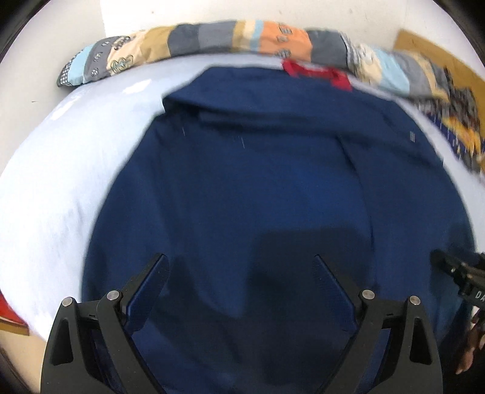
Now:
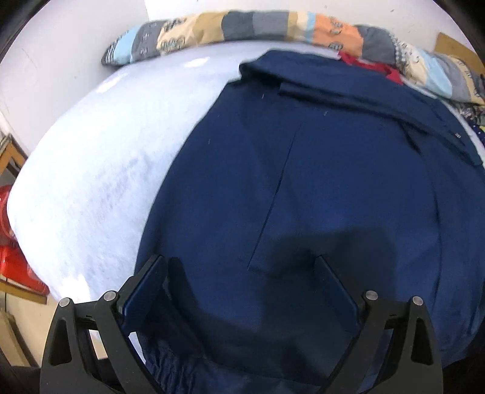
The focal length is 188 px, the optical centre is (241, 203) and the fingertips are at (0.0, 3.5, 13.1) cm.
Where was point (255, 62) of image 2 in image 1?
[179, 91]
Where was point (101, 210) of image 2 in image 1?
[53, 257]
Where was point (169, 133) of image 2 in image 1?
[99, 182]
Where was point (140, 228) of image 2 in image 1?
[80, 277]
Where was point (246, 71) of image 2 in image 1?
[170, 102]
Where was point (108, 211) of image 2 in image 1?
[57, 259]
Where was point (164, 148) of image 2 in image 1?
[93, 201]
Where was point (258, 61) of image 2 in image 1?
[185, 89]
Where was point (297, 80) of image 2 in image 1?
[222, 107]
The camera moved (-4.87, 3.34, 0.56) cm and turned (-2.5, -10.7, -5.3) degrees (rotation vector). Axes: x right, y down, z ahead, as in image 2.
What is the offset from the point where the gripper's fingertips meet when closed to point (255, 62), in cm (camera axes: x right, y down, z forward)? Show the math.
Match in image 1: (179, 91)
Lens distortion: too large to triangulate
Depth by eye ≈ 21.3 cm
Right of the camera ≈ 1.9 cm
Down from the camera ≈ -20.2 cm
From the fingertips = (right, down, depth) − fingertips = (1.9, -20.2, 21.3) − (0.0, 3.5, 13.1) = (1.9, -23.7, 8.2) cm
Between the fingers? no
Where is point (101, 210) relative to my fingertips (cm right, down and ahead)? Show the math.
Match in image 1: (53, 257)
Lens distortion: too large to triangulate
Depth by eye ≈ 15.8 cm
Right of the camera ≈ -14.8 cm
Down from the camera ≈ 0.7 cm
From the fingertips = (right, down, depth) − fingertips = (-14.8, 0.7, 15.8) − (0.0, 3.5, 13.1) = (-14.8, -2.8, 2.7) cm
Between the fingers? no
